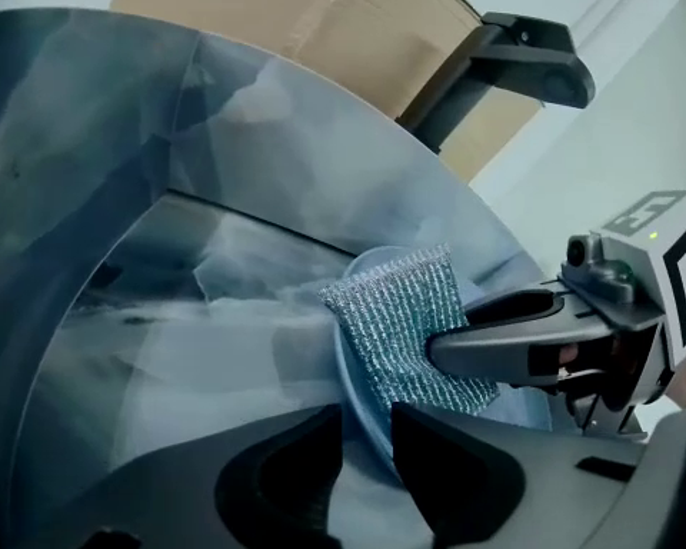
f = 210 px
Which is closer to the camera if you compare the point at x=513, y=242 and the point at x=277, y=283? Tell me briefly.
The point at x=277, y=283 is closest.
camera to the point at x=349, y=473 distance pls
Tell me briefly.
Somewhere near 9.1 centimeters.
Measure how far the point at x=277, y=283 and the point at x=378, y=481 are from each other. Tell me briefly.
About 15.1 centimeters, straight-line.
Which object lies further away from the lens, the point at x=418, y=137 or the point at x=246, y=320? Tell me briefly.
My answer is the point at x=418, y=137.
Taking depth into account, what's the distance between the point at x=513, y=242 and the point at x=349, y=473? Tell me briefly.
About 31.7 centimeters.
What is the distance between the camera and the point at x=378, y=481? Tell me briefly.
Estimated at 9.3 centimeters.
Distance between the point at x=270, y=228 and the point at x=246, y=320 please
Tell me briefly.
Approximately 10.6 centimeters.
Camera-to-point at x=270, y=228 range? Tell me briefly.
20.4 centimeters.
